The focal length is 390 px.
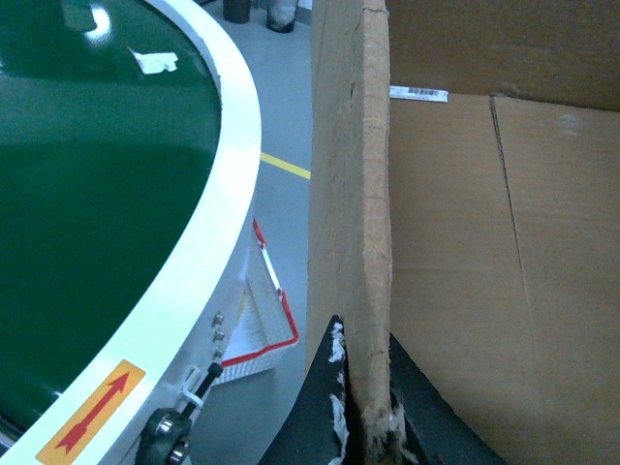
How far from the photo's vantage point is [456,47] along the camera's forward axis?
0.288 metres

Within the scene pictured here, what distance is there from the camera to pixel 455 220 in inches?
11.30

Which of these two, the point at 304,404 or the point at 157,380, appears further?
the point at 157,380

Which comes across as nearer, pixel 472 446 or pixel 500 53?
pixel 472 446

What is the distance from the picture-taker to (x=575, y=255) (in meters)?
0.285

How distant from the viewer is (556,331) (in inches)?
10.21

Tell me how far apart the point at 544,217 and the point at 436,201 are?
84 mm

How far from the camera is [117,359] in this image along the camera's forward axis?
0.336 meters

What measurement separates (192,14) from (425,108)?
0.728 m

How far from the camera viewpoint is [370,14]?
0.092 m

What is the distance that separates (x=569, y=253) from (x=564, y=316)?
50 mm

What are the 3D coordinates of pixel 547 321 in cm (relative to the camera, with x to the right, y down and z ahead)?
(15.3, 5.4, 26.1)

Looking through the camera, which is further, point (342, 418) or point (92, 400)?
point (92, 400)

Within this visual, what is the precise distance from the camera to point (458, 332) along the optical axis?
0.251 m

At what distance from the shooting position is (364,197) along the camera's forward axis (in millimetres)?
75

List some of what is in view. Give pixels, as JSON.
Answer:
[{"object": "curved dark-green belt", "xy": [88, 194]}]

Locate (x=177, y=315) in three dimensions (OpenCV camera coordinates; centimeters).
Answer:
(-13.5, 7.0, 37.2)

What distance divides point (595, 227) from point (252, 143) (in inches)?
16.13
